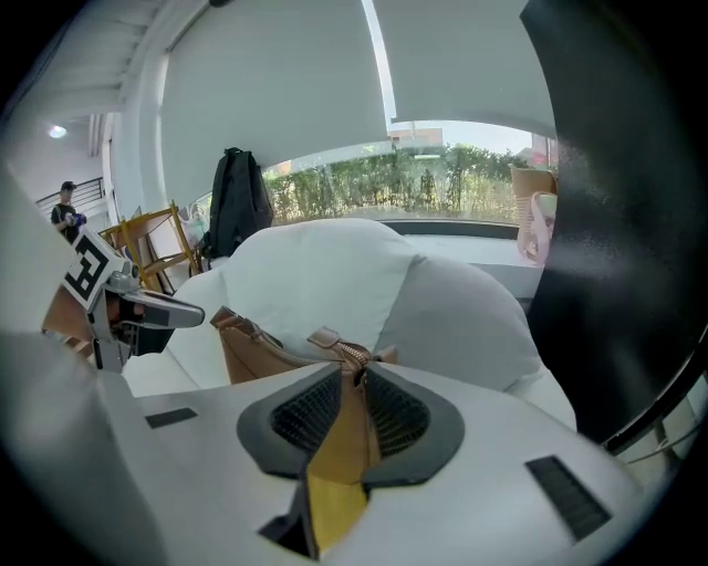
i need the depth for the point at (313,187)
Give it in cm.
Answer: That's 75.0 cm.
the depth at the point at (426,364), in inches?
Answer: Maybe 8.1 in.
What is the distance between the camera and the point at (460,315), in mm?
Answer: 202 mm from the camera.
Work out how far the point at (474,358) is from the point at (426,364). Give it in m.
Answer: My estimate is 0.064 m.
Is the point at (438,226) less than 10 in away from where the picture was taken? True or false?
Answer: false
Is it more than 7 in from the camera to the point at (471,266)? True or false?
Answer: true
